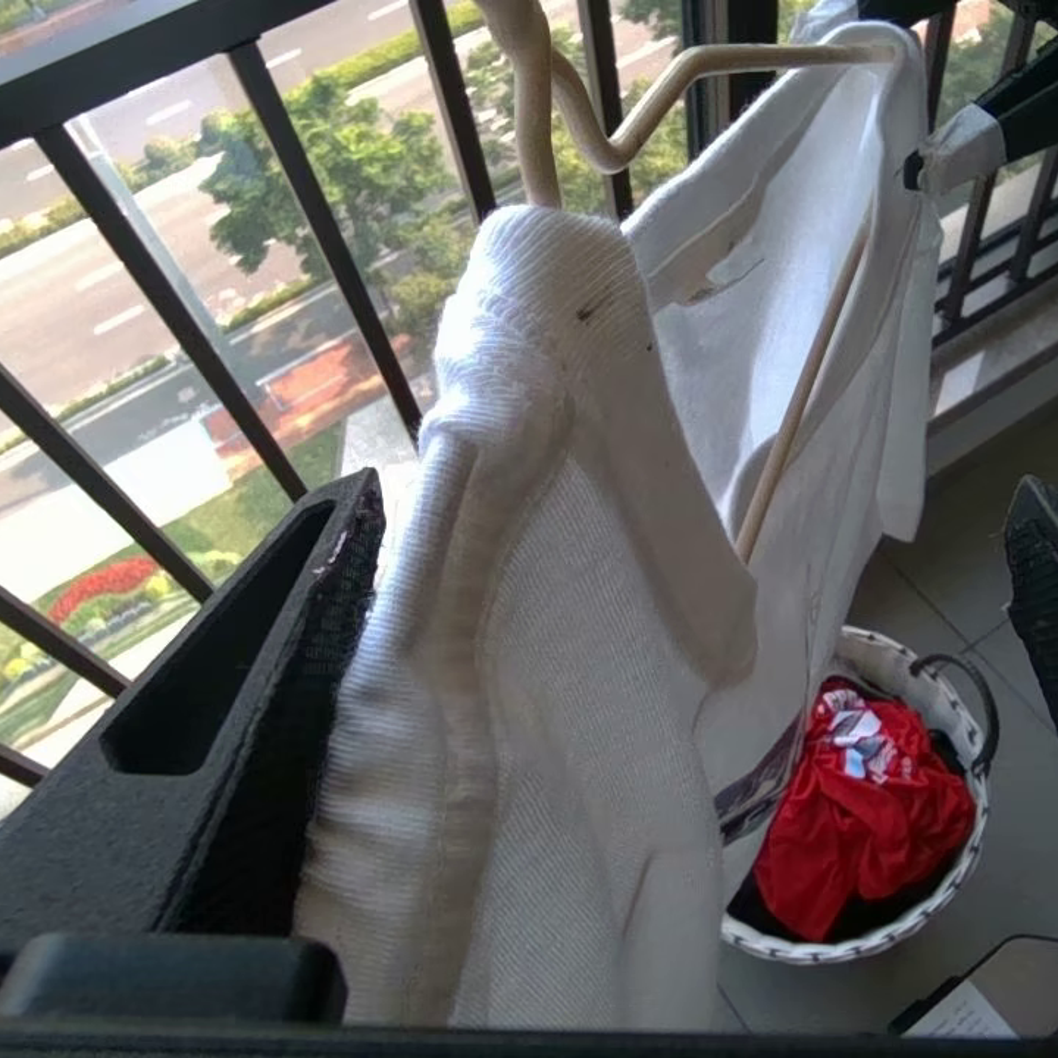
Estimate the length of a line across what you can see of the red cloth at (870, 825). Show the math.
Real size: about 24.2 cm
Endpoints: (838, 916), (913, 710)
Size in pixels = sqrt((913 - 838)^2 + (916 - 710)^2) = 219 px
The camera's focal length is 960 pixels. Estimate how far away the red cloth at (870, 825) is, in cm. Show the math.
Depth = focal length * real size / size in pixels = 960 * 24.2 / 219 = 106.1 cm
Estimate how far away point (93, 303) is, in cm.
73.8
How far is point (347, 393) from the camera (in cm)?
98.1
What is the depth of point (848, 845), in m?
1.015
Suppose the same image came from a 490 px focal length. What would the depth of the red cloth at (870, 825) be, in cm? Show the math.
Depth = focal length * real size / size in pixels = 490 * 24.2 / 219 = 54.1 cm
